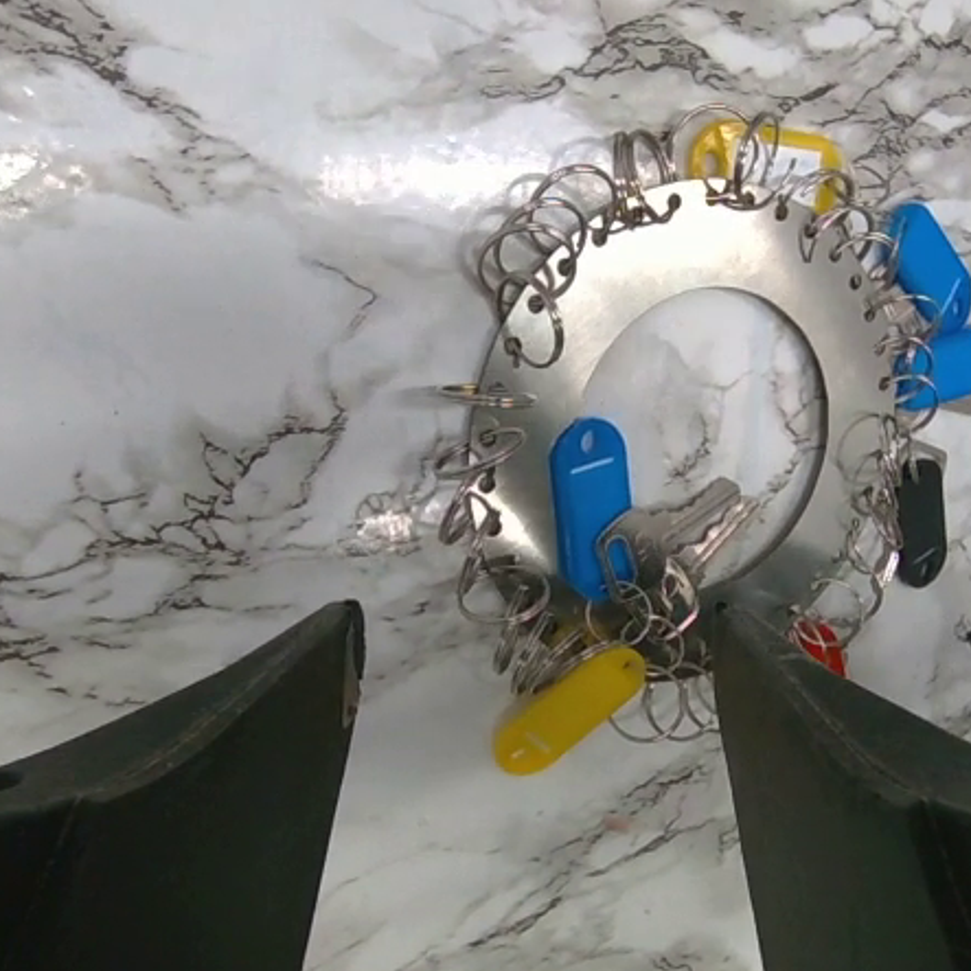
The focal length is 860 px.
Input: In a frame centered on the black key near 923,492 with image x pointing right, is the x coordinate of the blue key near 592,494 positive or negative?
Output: Negative
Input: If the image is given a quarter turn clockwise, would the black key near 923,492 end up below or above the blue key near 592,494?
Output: Below
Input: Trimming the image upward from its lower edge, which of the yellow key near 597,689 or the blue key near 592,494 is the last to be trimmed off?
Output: The blue key
